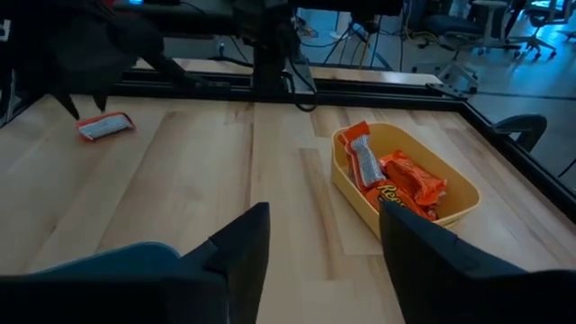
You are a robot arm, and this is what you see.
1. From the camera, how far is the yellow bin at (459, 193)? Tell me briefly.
Approximately 30.2 centimeters.
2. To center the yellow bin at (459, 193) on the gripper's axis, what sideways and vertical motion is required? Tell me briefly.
Move the gripper 16.4 centimeters right and 8.0 centimeters down.
